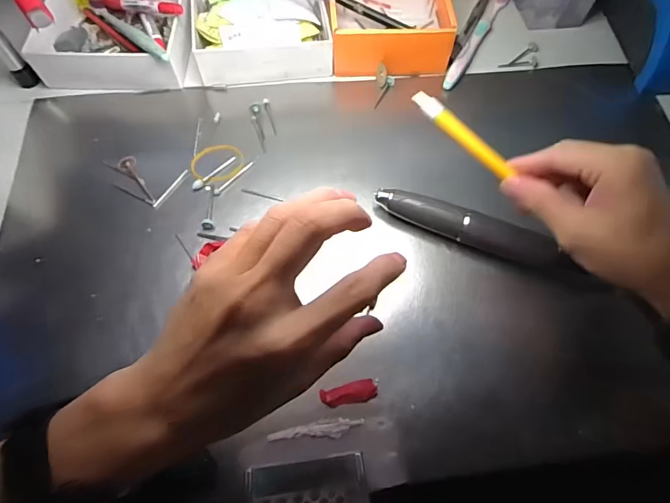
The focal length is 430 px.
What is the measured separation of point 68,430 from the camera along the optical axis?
19.6 cm

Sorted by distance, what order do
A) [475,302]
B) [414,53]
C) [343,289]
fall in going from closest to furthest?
[343,289]
[475,302]
[414,53]

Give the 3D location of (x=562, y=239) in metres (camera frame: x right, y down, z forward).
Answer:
(0.137, -0.007, 0.251)

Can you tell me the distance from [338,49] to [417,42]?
77 mm

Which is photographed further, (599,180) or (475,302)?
(475,302)

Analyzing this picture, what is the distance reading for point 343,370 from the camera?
12.21 inches

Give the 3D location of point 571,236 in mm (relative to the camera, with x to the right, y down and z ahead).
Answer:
(140, -9, 247)

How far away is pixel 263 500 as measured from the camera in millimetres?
264

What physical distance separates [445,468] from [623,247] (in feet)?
0.580

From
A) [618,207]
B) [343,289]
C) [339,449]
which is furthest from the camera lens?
[339,449]

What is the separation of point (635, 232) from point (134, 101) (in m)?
0.423

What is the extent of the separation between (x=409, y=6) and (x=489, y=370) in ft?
1.231

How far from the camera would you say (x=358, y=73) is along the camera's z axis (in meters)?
0.434

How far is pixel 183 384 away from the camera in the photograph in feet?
0.616

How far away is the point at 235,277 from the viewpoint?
0.188m

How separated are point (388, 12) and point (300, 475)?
438 mm

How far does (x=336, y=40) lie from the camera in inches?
16.03

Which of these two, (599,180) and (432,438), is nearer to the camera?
(599,180)

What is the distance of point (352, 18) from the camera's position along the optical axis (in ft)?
1.442

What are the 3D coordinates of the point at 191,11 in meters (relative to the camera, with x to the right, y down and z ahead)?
(-0.143, -0.240, 0.436)

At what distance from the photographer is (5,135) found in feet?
1.328

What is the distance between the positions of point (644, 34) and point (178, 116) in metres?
0.480

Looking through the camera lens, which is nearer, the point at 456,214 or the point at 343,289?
the point at 343,289
